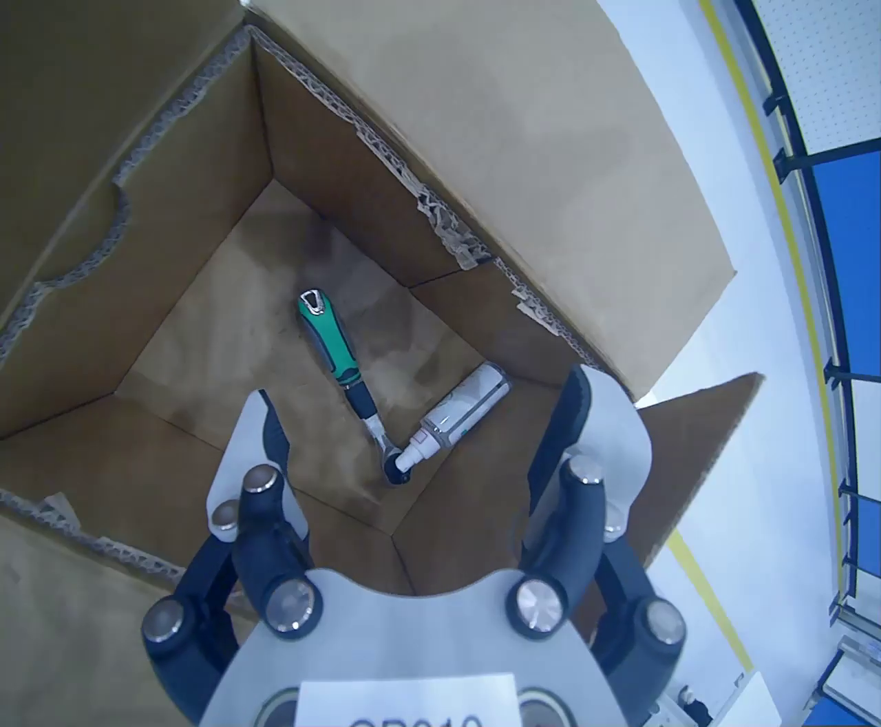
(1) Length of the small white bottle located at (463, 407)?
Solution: 14 centimeters
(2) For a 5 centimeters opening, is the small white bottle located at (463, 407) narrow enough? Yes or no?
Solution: yes
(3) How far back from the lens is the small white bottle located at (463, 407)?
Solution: 33 centimeters
